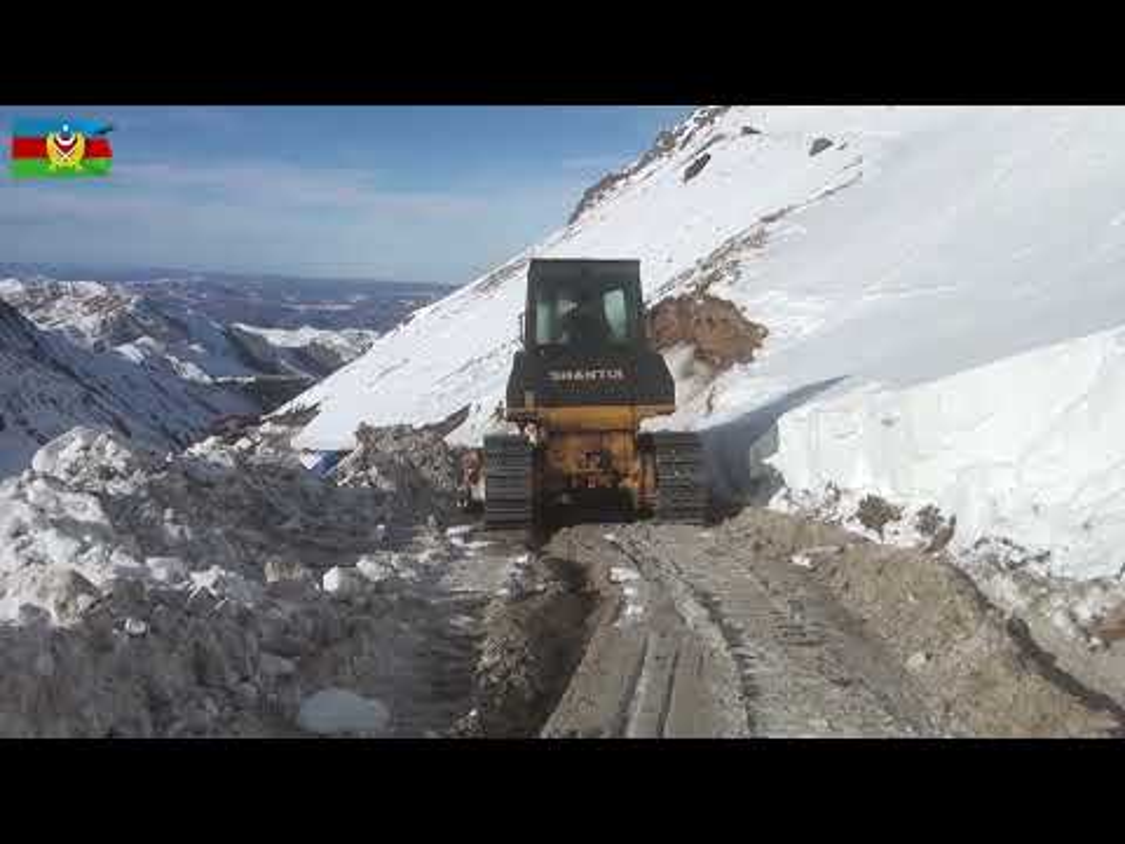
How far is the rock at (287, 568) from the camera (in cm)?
907.4
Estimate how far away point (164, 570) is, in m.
7.891
